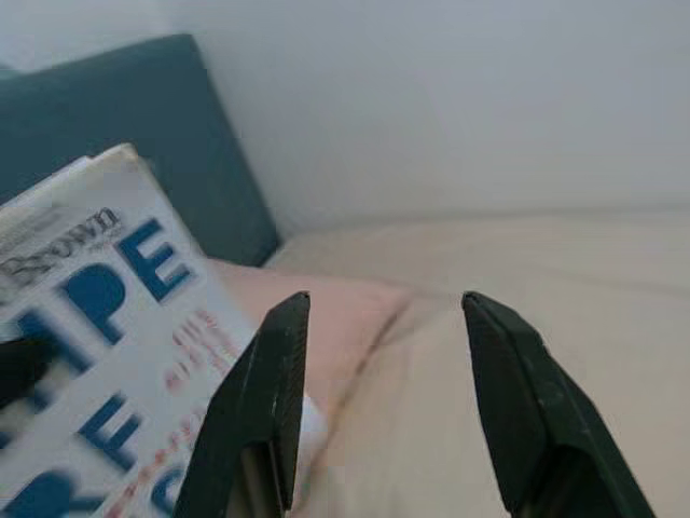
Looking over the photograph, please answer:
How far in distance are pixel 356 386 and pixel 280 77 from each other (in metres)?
0.560

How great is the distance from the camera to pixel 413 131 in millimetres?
767

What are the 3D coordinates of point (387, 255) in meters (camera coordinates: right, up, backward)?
(0.077, -0.004, -0.790)

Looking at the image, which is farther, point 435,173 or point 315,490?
point 435,173

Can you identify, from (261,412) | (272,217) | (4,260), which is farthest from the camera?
(272,217)

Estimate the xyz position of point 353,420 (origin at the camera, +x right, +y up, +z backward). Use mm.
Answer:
(10, -202, -527)

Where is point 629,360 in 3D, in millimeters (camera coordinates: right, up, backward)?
(313, -119, -477)

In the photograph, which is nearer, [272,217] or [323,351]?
[323,351]

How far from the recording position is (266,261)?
919 millimetres

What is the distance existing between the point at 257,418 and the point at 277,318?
24mm

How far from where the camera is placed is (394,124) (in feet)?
2.534

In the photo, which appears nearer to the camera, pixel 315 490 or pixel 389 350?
pixel 315 490

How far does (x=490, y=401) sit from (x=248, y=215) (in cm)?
83.0

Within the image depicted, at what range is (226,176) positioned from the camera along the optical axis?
0.842 m

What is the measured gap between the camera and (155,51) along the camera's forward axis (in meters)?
0.744

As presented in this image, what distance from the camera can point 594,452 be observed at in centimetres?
6.4

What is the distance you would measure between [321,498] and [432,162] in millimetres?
560

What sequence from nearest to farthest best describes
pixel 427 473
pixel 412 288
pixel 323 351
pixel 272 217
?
1. pixel 427 473
2. pixel 323 351
3. pixel 412 288
4. pixel 272 217

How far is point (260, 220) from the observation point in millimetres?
912

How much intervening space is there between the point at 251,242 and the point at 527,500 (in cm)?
84.2

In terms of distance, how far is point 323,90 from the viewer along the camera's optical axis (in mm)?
782

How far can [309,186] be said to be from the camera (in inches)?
34.60

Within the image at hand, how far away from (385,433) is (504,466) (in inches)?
17.64
